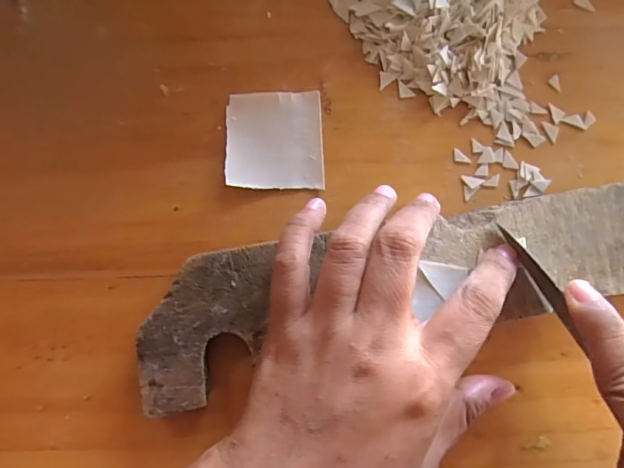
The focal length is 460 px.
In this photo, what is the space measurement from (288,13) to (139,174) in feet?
0.387

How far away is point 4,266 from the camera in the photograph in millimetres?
225

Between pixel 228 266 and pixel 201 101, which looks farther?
pixel 201 101

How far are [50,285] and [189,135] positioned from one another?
0.337ft

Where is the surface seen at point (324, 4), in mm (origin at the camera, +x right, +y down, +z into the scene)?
(7, -124, 247)

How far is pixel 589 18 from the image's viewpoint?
0.815 ft

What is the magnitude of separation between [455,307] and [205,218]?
12.6cm

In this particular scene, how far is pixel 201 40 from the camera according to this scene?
24.6cm

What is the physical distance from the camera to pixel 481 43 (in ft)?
0.769

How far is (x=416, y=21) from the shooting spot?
23.4 centimetres

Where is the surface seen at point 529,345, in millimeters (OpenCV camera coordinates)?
(106, 54, 224)

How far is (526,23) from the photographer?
24.4cm

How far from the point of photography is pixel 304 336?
17.7 centimetres

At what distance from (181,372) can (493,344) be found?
14.9 cm

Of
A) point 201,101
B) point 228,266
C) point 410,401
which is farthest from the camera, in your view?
point 201,101

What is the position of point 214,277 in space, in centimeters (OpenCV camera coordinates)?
(-4.5, 2.0, 21.0)

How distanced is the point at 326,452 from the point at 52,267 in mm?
164

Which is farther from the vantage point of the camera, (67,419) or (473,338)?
(67,419)

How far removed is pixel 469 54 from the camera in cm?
23.4

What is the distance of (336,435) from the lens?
0.162m

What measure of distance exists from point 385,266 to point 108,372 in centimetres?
14.5

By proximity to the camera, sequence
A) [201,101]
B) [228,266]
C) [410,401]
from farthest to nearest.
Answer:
1. [201,101]
2. [228,266]
3. [410,401]

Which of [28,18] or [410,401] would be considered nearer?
[410,401]
